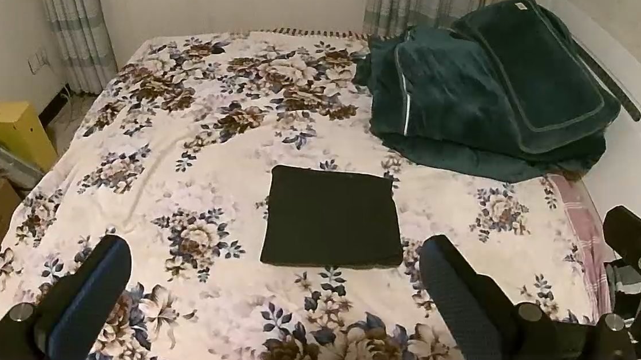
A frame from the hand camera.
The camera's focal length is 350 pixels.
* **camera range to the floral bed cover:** 65.7 centimetres
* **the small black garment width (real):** 32.4 centimetres
